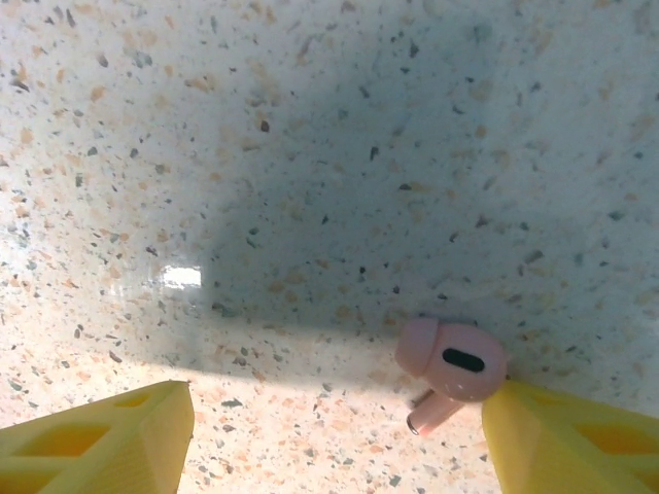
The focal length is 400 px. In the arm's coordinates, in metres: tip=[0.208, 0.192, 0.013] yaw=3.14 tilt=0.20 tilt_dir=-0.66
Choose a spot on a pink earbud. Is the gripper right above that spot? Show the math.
Pink earbud: at (456, 357)
Going straight down, the gripper lands at: (340, 386)
Offset right in the picture ≈ 0.025 m
Offset up in the picture ≈ 0.017 m
Picture right, in the arm's axes = (cos(yaw), sin(yaw)) = (cos(3.14), sin(3.14)) = (-1.000, 0.002)
Picture up, in the arm's axes = (-sin(yaw), cos(yaw)) = (-0.002, -1.000)
Move = offset right × picture right + offset up × picture up = 0.025 × (-1.000, 0.002) + 0.017 × (-0.002, -1.000) = (-0.025, -0.017) m
New position = tip + move = (0.208, 0.192) + (-0.025, -0.017) = (0.183, 0.175) m
Length of the move = √((-0.025)² + (-0.017)²) = 0.030 m
Lined up (within 0.02 m)? 0.030 ≥ 0.02, so no
